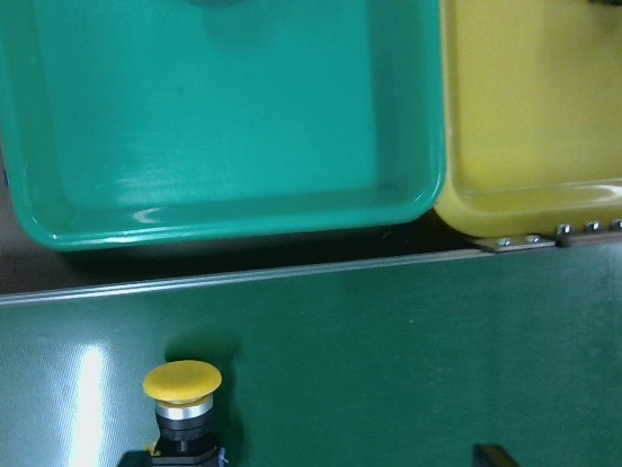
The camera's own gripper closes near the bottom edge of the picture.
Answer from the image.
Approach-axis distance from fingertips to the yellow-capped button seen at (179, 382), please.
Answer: About 10.0 cm.
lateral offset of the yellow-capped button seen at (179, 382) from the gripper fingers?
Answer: 5.7 cm left.
